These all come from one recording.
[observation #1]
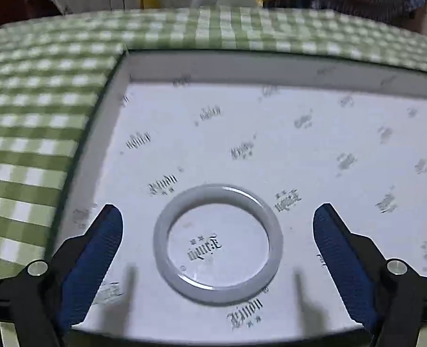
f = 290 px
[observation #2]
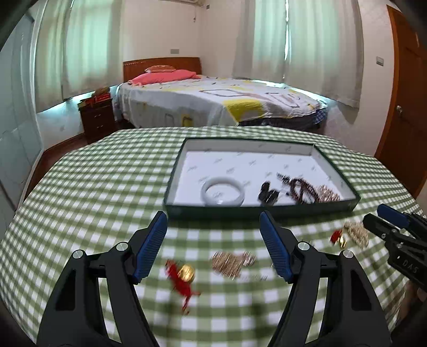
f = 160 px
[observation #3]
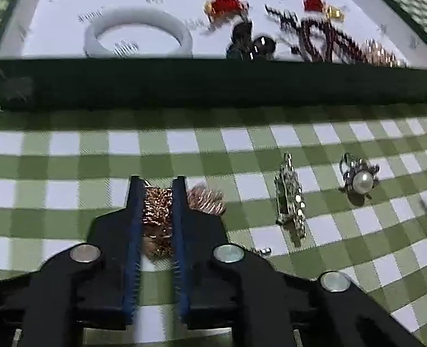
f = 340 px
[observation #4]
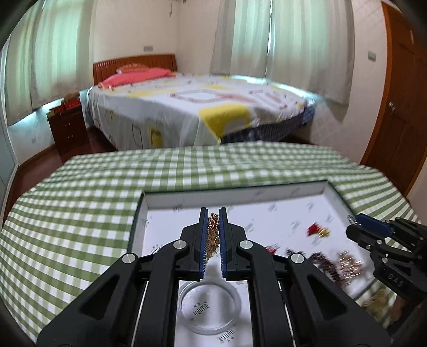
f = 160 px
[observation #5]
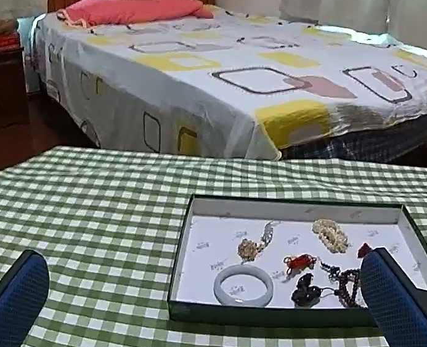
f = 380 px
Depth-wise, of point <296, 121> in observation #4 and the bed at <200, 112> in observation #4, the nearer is the bed at <200, 112> in observation #4.
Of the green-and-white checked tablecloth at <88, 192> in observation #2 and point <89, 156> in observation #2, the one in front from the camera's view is the green-and-white checked tablecloth at <88, 192> in observation #2.
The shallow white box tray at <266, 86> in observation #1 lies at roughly 24 cm from the camera.
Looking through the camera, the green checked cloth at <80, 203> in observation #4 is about 23 cm away.
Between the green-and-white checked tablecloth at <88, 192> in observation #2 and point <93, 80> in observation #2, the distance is 222 cm.
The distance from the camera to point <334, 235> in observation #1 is 10 cm.
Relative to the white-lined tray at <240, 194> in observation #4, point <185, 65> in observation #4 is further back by 195 cm.
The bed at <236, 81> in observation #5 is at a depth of 96 cm.
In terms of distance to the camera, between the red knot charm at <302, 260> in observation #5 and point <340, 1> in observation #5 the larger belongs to point <340, 1> in observation #5.
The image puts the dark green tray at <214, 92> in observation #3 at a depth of 18 cm.
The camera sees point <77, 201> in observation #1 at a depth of 15 cm.
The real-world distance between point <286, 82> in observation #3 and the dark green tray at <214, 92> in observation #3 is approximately 4 cm.
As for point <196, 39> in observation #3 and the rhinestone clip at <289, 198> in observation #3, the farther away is point <196, 39> in observation #3.
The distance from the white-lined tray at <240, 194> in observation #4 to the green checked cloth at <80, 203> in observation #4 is 29 cm.
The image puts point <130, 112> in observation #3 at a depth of 17 cm.
